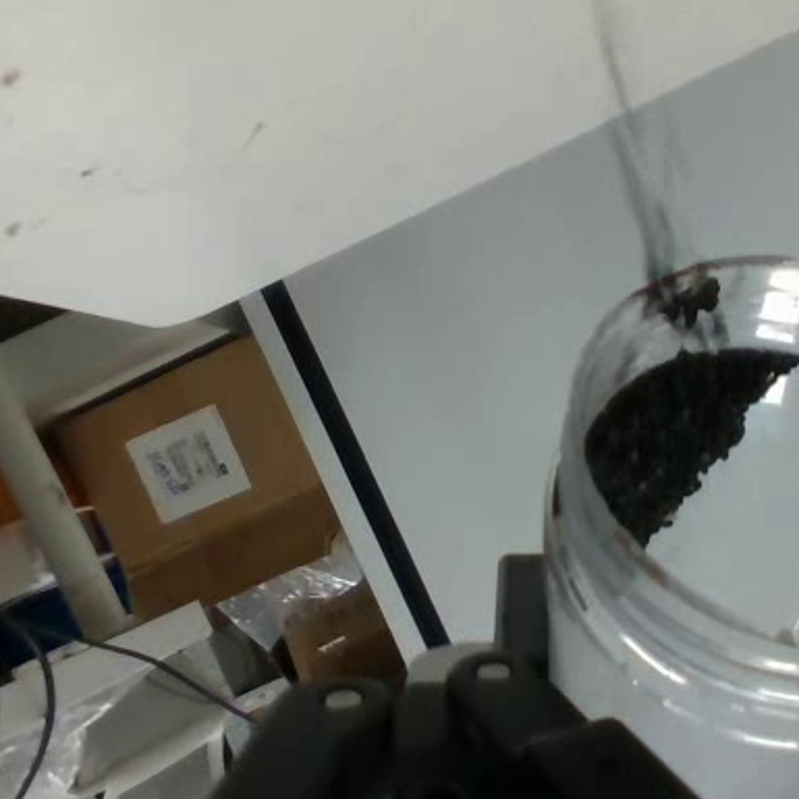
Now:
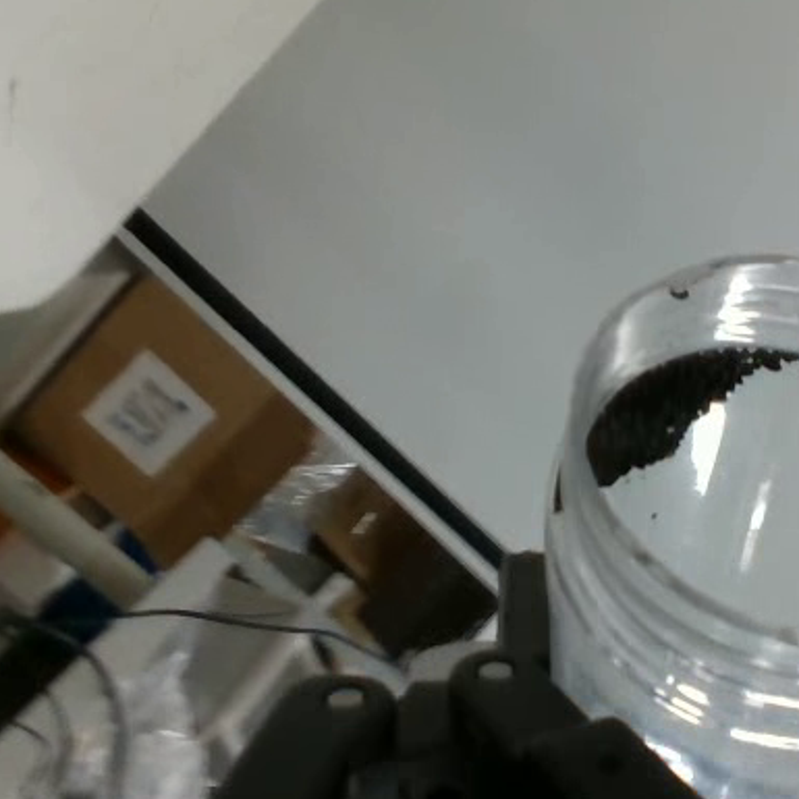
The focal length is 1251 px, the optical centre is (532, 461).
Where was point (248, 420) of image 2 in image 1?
[278, 503]
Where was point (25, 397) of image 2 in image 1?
[82, 405]
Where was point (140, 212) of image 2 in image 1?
[280, 284]
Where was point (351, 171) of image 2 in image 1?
[475, 320]
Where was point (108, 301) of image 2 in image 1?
[199, 349]
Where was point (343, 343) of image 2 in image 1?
[401, 470]
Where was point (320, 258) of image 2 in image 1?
[414, 385]
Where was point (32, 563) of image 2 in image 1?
[17, 561]
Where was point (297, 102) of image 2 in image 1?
[452, 242]
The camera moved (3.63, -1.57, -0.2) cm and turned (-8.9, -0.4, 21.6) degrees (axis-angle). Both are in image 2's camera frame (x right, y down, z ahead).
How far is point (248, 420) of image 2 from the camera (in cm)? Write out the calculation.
In image 1: (278, 503)
Lens distortion: small
Without the rotation = (278, 503) rotated by (8.9, 0.4, -21.6) degrees = (284, 402)
Parallax in x = 284 - 248 = 36 px
Pixels from centre = 284 - 532 = -248 px
Depth = (focal length * move right - pixels from centre * move ahead) / parallax = (1251 * 3.63 - (-248) * (-0.2)) / 36 = (4541.13 - 49.6) / 36 = 4491.53 / 36 = 124.8 cm
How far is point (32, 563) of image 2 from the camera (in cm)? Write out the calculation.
In image 1: (17, 561)
Lens distortion: small
Without the rotation = (17, 561) rotated by (8.9, 0.4, -21.6) degrees = (69, 549)
Parallax in x = 69 - 32 = 37 px
Pixels from centre = 69 - 532 = -463 px
Depth = (focal length * move right - pixels from centre * move ahead) / parallax = (1251 * 3.63 - (-463) * (-0.2)) / 37 = (4541.13 - 92.6) / 37 = 4448.53 / 37 = 120.2 cm
